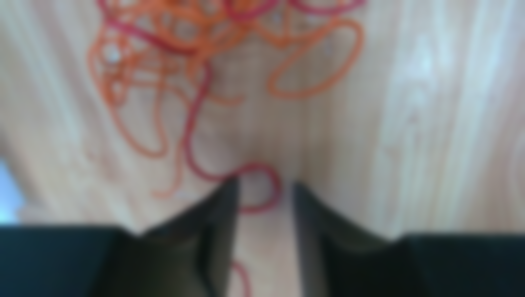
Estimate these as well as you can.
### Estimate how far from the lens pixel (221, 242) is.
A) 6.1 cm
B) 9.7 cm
B

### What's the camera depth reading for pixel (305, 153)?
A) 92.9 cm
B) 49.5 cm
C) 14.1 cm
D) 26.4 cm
C

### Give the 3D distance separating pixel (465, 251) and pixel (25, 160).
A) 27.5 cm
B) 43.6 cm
A

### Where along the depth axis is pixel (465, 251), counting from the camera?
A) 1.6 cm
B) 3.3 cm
B

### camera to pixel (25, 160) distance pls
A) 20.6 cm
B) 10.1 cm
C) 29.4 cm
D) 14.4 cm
A

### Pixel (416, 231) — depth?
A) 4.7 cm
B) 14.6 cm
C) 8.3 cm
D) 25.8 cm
B

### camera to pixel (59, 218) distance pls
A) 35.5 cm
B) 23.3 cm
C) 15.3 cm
B

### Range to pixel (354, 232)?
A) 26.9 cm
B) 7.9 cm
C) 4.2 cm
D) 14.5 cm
B

